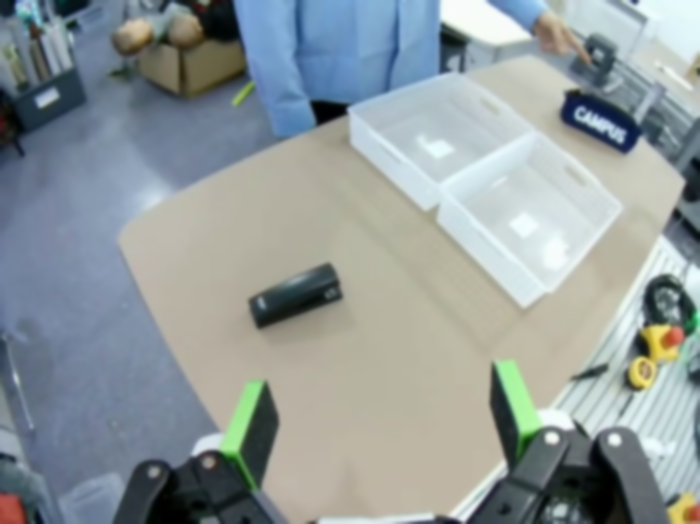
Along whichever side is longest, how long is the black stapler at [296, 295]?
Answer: 114 millimeters.
